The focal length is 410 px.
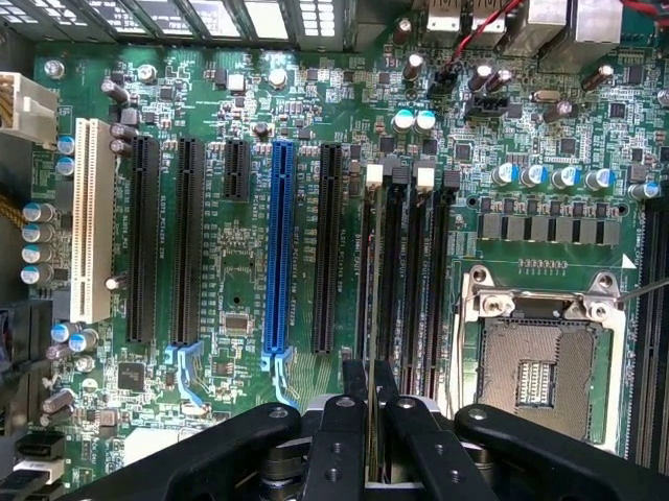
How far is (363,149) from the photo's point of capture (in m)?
0.18

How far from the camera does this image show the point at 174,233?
185 millimetres

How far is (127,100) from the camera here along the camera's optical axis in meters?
0.18

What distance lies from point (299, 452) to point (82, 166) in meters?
0.15

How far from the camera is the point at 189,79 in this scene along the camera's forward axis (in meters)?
0.18

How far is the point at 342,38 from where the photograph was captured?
170 mm

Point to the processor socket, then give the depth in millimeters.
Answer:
(545, 365), 182 millimeters

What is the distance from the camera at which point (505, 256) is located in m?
0.18

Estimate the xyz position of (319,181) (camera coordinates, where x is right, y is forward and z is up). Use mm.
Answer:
(-6, 177, 32)

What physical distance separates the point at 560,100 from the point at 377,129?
8.2cm

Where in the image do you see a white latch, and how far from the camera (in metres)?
[374,175], 0.164 metres

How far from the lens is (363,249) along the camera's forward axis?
182 millimetres

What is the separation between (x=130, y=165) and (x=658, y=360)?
0.25m

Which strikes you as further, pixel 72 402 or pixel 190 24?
pixel 72 402

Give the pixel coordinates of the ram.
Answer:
(370,424)

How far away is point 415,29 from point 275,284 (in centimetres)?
12.7

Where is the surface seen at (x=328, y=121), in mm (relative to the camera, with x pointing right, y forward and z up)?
(-2, 182, 59)

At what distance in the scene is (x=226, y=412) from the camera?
0.19 meters
